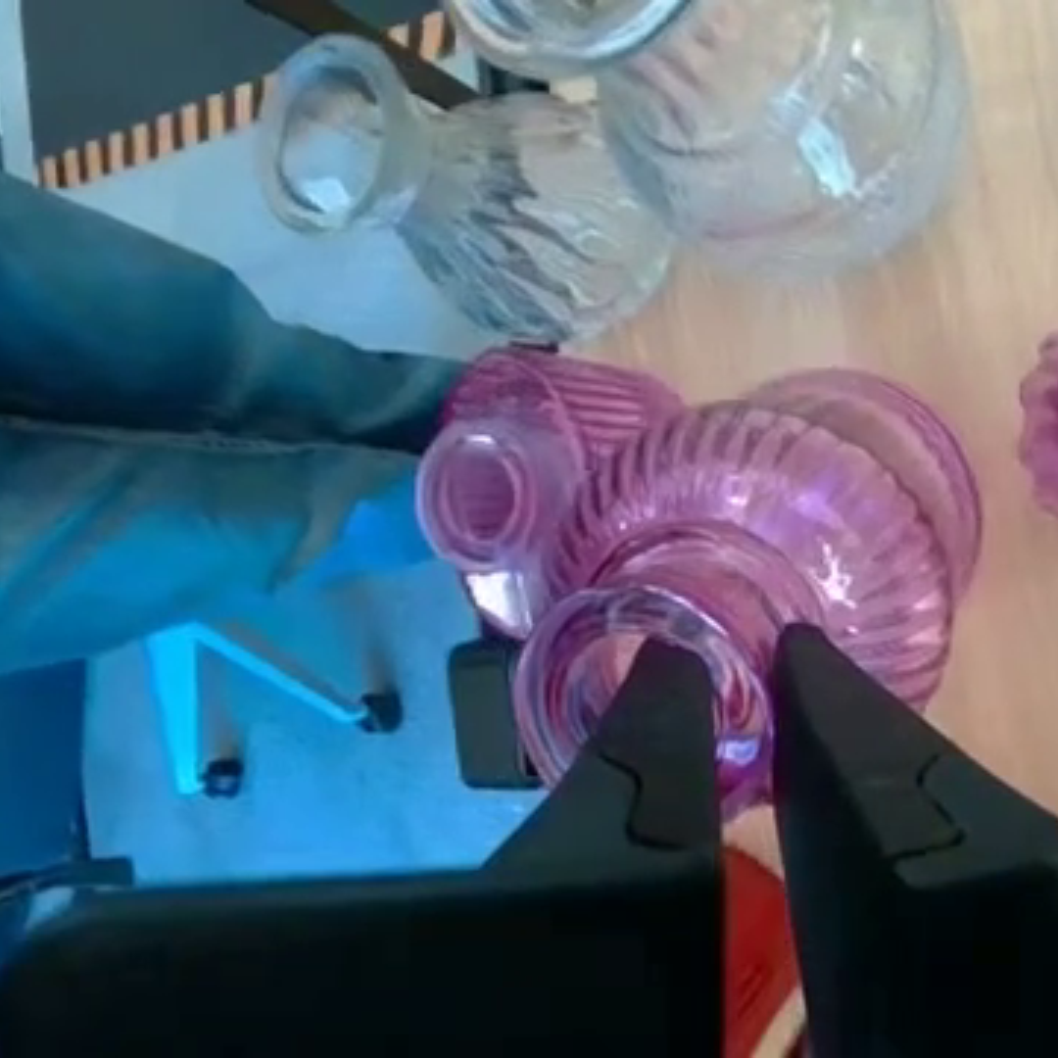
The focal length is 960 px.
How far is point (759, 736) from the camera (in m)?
0.088
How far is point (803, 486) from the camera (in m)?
0.121
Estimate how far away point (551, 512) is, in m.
0.201
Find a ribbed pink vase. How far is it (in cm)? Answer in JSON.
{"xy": [542, 412], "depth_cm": 21.0}
